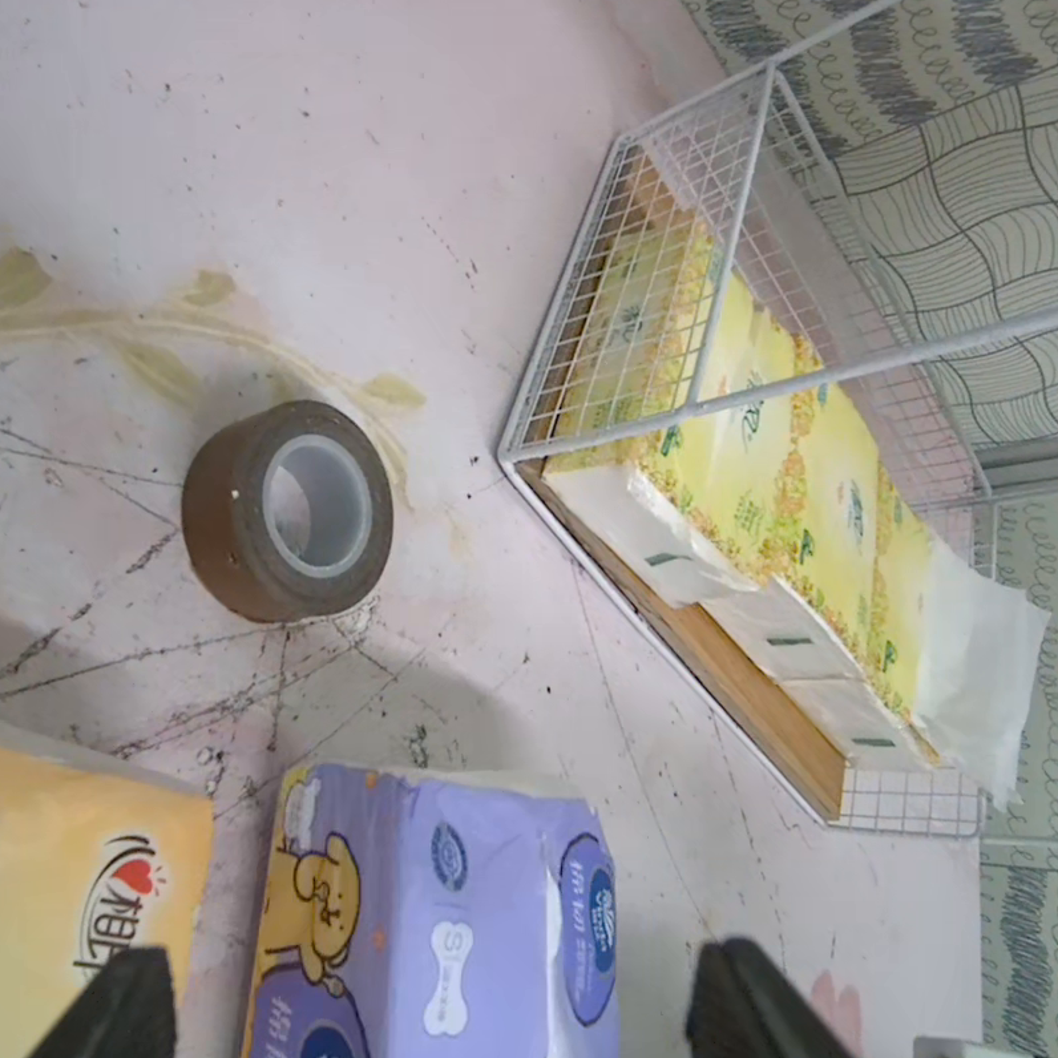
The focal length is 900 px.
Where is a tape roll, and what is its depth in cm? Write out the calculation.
Position in the image: (286, 479)
Endpoints: (185, 534), (389, 491)
Apparent size = √((389 - 185)² + (534 - 491)²) = 208 px
Actual size ≈ 5.9 cm
Depth = focal length × actual size / apparent size = 900 × 5.9 / 208 = 25.5 cm
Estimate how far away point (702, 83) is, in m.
0.527
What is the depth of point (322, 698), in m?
0.272
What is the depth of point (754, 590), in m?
0.377
